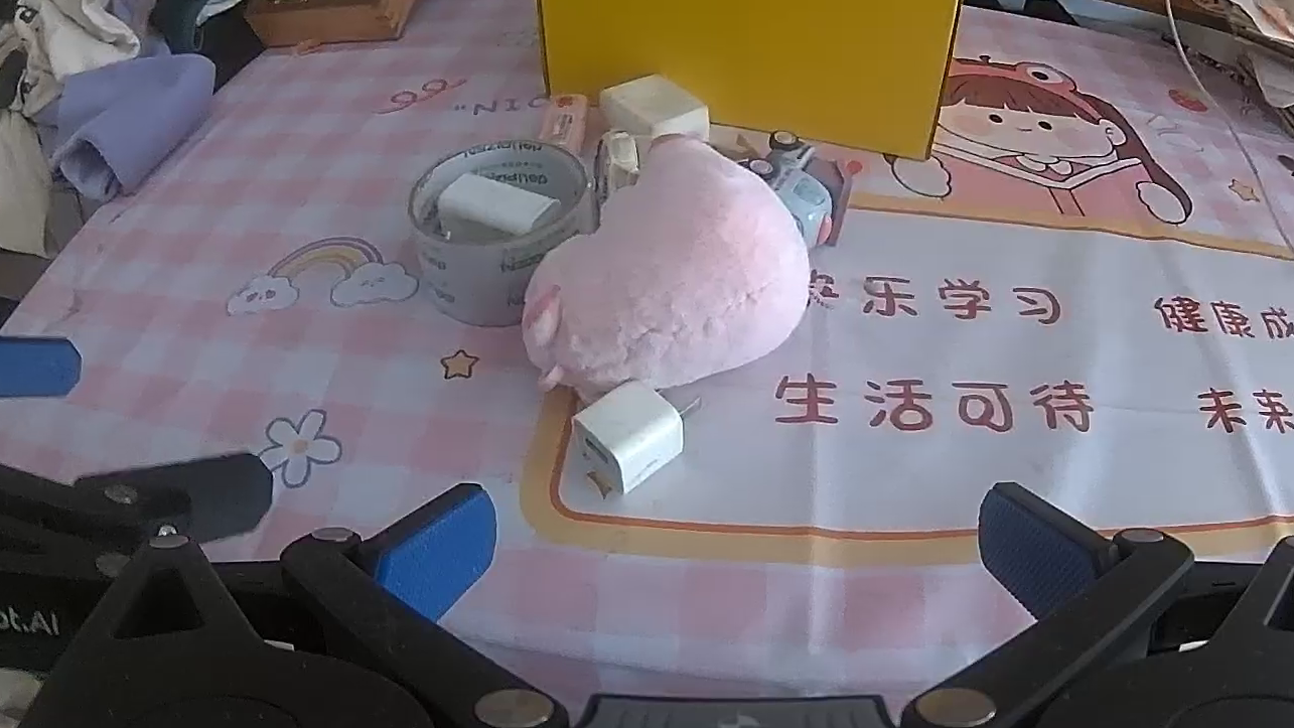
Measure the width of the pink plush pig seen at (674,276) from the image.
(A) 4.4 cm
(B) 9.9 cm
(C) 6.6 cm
B
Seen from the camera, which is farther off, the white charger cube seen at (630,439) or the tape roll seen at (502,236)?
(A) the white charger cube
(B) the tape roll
B
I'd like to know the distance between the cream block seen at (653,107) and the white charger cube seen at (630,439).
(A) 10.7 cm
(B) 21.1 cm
B
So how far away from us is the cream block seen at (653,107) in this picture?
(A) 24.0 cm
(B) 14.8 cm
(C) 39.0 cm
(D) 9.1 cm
C
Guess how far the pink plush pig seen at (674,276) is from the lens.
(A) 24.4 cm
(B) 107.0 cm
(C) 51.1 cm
A
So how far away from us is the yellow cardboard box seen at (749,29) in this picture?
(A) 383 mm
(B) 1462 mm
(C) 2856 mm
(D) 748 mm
A
